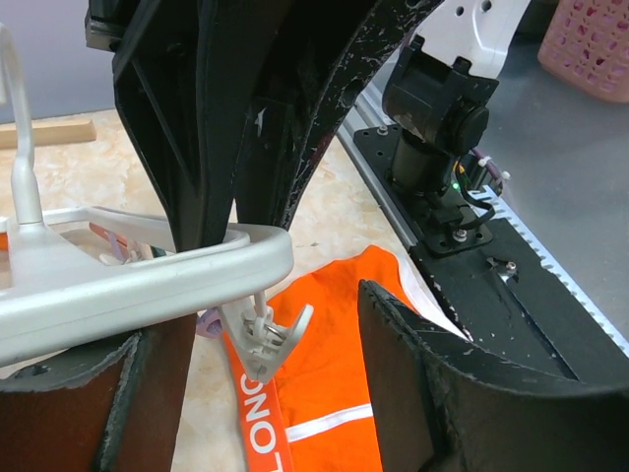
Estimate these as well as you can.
### How far apart are the jaw tips and the white clothespin at (260, 345)? Give it in mm.
19mm

